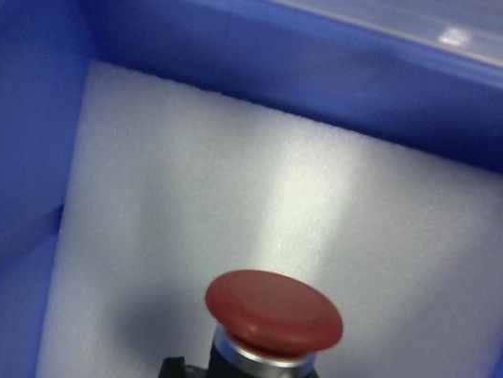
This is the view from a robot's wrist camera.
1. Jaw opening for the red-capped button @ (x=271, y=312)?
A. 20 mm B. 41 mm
B
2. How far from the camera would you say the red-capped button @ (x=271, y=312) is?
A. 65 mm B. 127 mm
B
